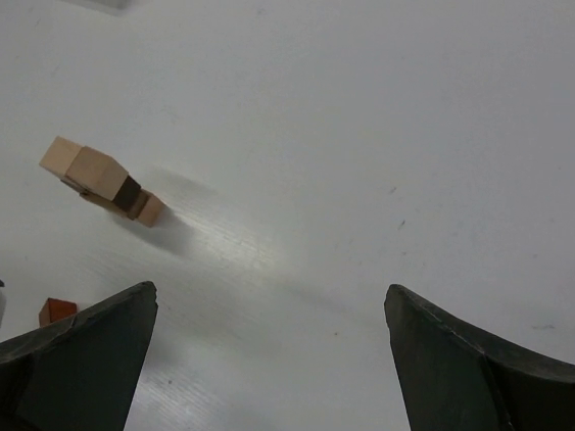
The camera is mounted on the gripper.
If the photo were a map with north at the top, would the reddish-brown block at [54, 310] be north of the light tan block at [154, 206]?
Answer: No
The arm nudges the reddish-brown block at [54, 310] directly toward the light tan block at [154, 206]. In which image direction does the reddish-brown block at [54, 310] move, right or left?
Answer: Right
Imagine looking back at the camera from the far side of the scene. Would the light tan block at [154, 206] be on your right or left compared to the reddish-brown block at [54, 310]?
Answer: Left
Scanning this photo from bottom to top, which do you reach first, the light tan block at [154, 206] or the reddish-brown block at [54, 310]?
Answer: The reddish-brown block
